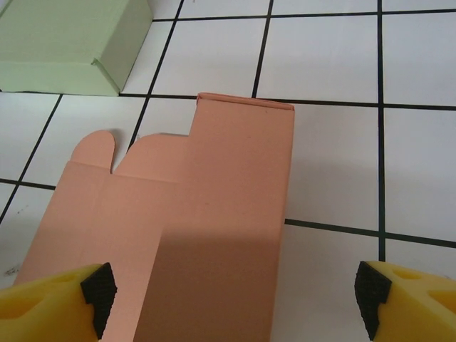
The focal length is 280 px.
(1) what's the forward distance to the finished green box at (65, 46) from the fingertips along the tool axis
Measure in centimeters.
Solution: 20.8
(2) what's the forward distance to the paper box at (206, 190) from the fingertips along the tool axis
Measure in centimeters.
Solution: 2.1
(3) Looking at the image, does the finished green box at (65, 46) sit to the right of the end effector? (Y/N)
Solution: N
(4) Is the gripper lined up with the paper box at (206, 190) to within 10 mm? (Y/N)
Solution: N
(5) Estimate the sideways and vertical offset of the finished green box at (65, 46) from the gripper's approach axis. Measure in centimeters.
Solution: left 14.9 and up 6.3
